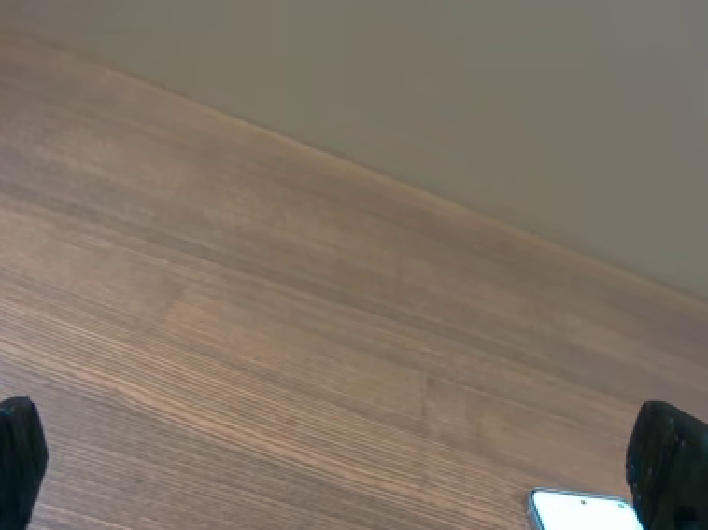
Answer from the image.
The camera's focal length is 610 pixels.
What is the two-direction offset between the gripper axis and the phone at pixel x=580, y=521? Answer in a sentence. Shift 126 mm right and 217 mm down.
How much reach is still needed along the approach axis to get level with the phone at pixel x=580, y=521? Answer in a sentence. It's 147 mm.
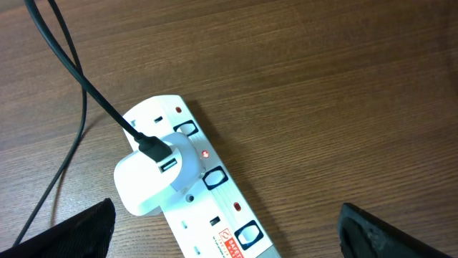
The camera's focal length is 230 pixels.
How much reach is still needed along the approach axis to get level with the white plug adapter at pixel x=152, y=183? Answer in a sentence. It's 69 mm.
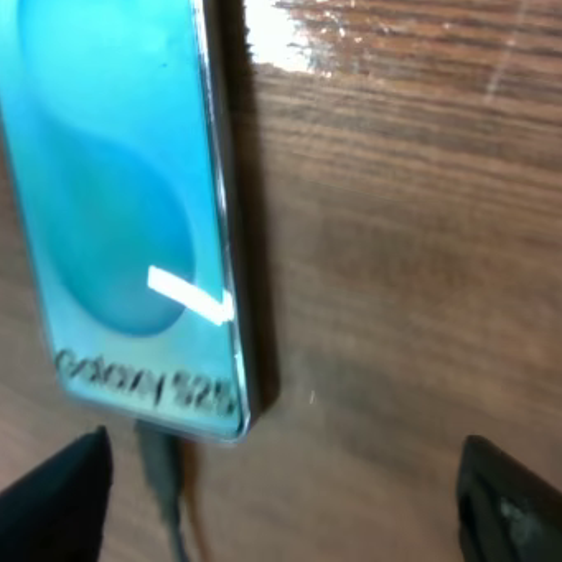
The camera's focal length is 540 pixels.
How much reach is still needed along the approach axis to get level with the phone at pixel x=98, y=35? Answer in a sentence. It's 55 mm.
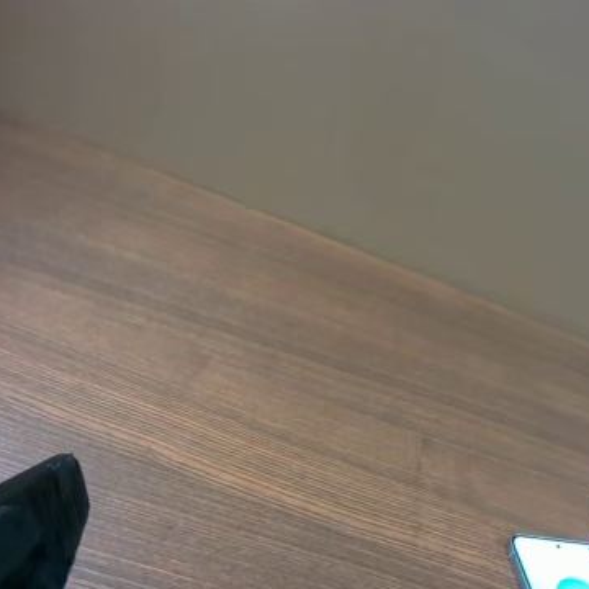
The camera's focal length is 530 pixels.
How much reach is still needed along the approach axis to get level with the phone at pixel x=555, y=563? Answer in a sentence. It's 147 mm.
